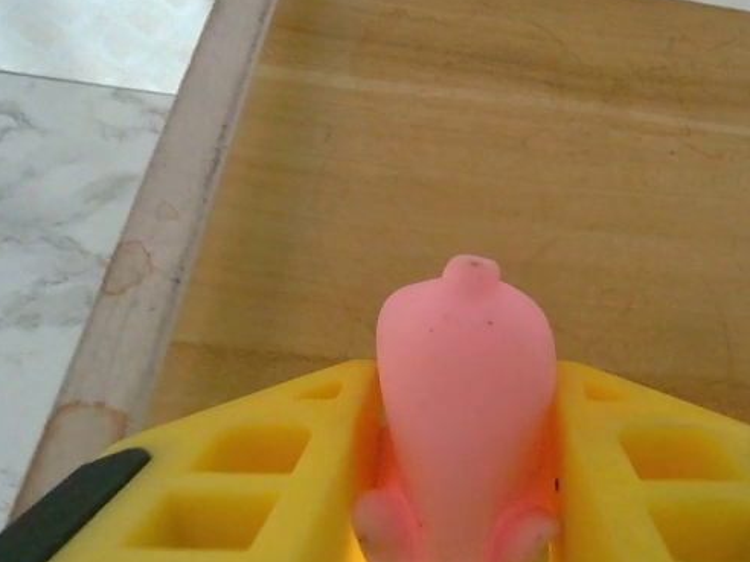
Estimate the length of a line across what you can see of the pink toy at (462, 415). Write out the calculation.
True size: about 2.3 cm
Opposite edges: (386, 415), (552, 415)
Size in pixels = 552 - 386 = 166 px
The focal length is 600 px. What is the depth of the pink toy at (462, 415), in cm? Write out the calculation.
Depth = focal length * true size / size in pixels = 600 * 2.3 / 166 = 8.3 cm
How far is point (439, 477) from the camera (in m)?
0.076
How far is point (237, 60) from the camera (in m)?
0.115
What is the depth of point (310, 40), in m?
0.155
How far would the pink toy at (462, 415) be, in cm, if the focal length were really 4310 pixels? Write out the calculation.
Depth = focal length * true size / size in pixels = 4310 * 2.3 / 166 = 59.7 cm
